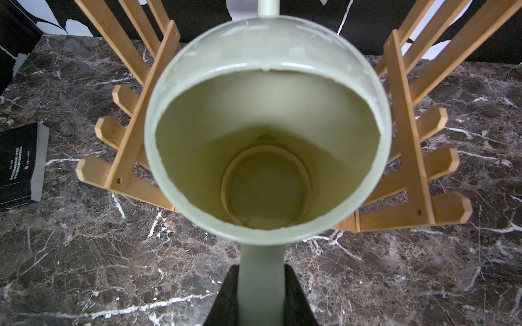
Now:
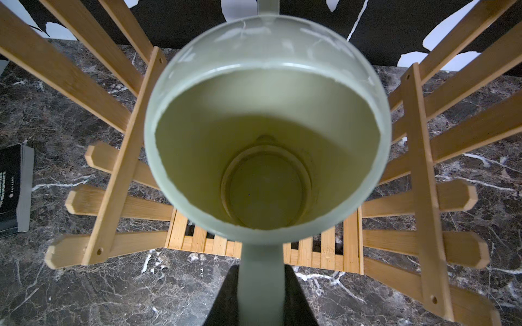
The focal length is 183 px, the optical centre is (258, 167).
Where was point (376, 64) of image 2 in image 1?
[365, 53]
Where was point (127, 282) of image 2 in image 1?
[134, 247]
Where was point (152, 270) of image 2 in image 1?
[158, 234]
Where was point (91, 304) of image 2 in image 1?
[98, 267]
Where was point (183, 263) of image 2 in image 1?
[188, 227]
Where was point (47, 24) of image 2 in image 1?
[67, 21]
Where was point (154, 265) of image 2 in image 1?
[160, 230]
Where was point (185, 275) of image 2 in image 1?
[189, 238]
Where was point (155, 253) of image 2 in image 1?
[161, 219]
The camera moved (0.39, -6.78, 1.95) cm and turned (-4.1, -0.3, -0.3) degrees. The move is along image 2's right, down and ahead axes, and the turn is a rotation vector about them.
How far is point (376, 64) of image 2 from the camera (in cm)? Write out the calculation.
Same point in image 1: (365, 53)
Lens distortion: small, but non-square pixels can throw off triangulation
Depth ≈ 37.3 cm
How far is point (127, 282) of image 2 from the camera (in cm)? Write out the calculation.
Same point in image 1: (134, 247)
Lens distortion: small, but non-square pixels can throw off triangulation
Depth ≈ 27.5 cm
